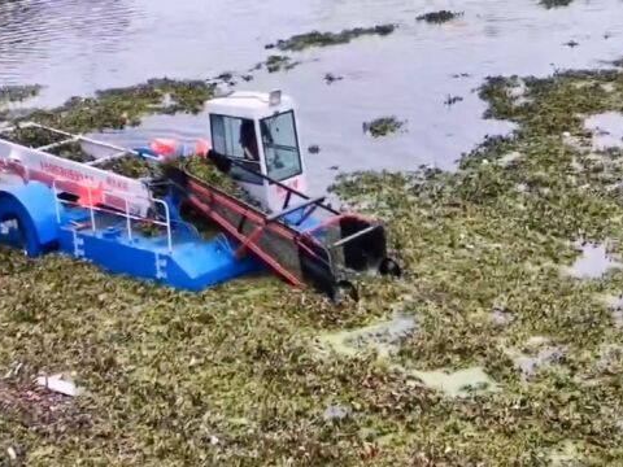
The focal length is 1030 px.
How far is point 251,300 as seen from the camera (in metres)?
12.8

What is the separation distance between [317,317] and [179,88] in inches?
593

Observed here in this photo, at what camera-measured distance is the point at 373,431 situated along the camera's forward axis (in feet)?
32.3

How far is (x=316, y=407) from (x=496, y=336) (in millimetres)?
2613

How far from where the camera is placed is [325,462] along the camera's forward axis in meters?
9.24

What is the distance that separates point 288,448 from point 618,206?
838 cm

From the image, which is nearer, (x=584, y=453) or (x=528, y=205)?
(x=584, y=453)

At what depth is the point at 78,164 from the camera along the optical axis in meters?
14.6

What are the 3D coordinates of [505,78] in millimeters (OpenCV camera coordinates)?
(4750, -3800, 25383)

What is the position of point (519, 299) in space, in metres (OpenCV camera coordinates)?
(2.53, 0.80, 12.62)

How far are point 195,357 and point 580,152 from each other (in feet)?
33.5

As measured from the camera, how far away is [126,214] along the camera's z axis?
13.9 metres

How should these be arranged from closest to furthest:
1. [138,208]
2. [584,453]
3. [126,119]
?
1. [584,453]
2. [138,208]
3. [126,119]

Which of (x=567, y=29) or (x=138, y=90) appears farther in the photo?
(x=567, y=29)

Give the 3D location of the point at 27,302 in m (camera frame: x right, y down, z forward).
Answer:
(-3.56, 0.87, 12.80)

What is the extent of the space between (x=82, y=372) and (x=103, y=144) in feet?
20.1

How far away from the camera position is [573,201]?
1598 cm

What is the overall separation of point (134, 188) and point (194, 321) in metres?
2.43

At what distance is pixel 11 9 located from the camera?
40423 millimetres

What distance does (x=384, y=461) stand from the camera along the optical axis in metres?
9.22

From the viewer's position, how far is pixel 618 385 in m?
10.4

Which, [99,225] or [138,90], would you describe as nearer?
[99,225]

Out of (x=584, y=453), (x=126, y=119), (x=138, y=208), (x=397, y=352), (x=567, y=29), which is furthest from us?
(x=567, y=29)
